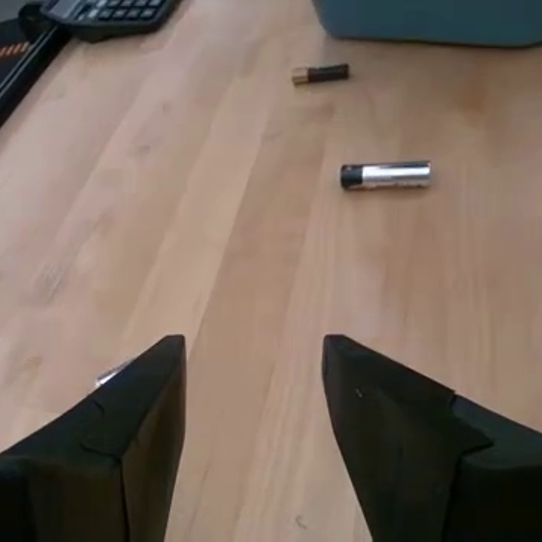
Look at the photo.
Taking the silvery battery at pixel column 386, row 178 as zero, is the gripper's sideways error toward the camera's left or right? Return JSON. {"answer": "left"}
If the image were rotated 180 degrees, which side would the silvery battery at pixel column 386, row 178 be on, left or right? Return JSON. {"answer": "left"}
Camera's-eye view: which sideways move, left or right, would carry the gripper clear of the dark battery at pixel column 321, row 74? Return JSON. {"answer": "left"}
